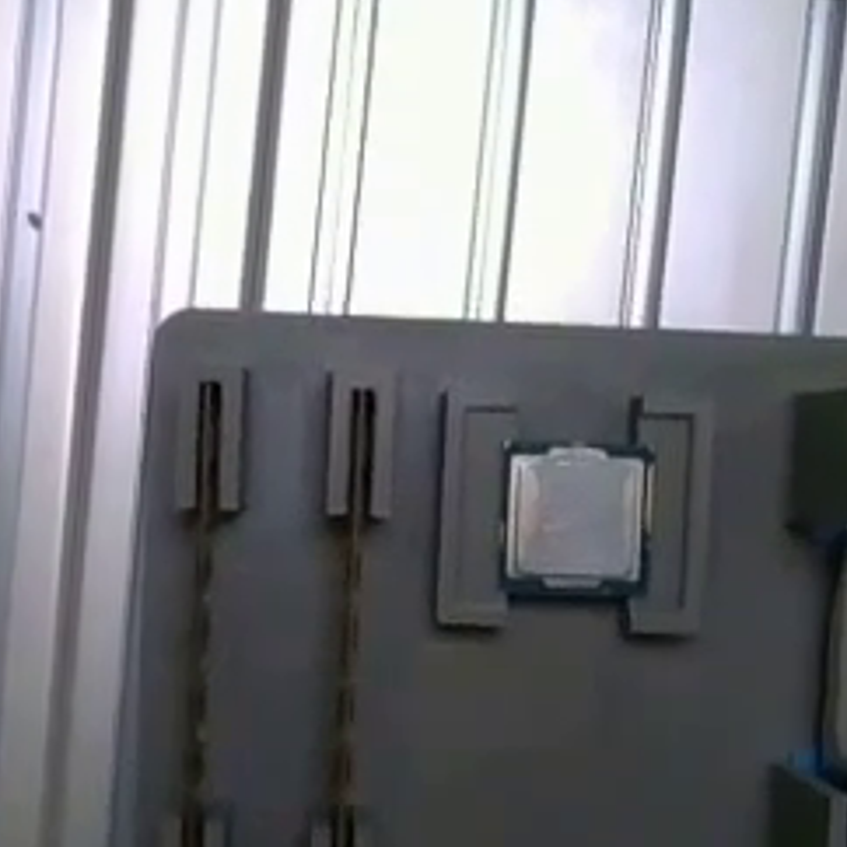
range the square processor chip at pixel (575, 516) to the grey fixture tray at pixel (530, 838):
3 in
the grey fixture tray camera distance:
14 in
